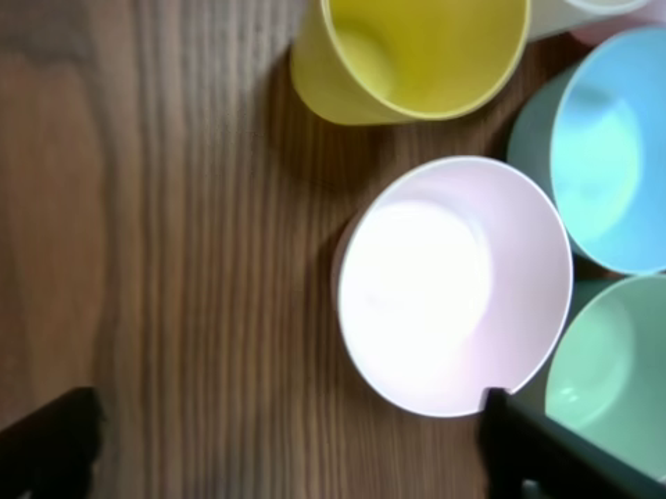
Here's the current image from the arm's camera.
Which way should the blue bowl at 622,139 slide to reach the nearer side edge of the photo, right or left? right
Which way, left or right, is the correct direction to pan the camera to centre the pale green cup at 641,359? right
